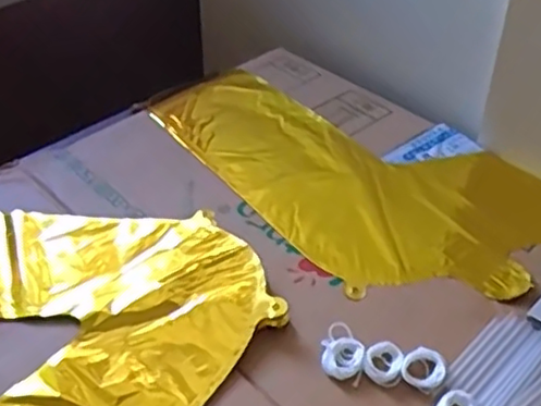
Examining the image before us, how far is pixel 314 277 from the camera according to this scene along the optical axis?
0.53m

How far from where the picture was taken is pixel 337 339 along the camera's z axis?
474 millimetres

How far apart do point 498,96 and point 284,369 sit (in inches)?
12.44

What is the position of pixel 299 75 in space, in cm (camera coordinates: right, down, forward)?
(3.1, -13.5, 75.5)

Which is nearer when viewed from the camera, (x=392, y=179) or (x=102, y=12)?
(x=392, y=179)

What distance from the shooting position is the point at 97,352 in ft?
1.53

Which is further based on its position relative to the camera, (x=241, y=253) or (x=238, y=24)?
(x=238, y=24)

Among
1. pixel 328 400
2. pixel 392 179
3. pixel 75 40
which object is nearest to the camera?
pixel 328 400

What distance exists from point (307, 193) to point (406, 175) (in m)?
0.09

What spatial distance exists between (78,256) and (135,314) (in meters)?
0.07

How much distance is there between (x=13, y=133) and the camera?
3.193ft

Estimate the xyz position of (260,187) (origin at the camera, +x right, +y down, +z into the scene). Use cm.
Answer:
(-0.8, -1.3, 60.3)

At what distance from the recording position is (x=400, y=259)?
0.54 metres

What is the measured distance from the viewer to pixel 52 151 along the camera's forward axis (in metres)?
0.65

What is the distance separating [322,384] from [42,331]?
18.7 centimetres

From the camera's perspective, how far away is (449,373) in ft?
1.50

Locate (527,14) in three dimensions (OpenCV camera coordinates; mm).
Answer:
(206, -151, 574)

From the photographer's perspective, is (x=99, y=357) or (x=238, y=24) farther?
(x=238, y=24)

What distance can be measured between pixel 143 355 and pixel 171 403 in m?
0.04

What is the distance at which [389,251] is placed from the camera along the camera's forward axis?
544 mm

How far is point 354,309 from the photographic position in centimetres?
50.2

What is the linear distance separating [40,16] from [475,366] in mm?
755

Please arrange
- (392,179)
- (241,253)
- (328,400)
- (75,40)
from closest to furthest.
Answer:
(328,400), (241,253), (392,179), (75,40)
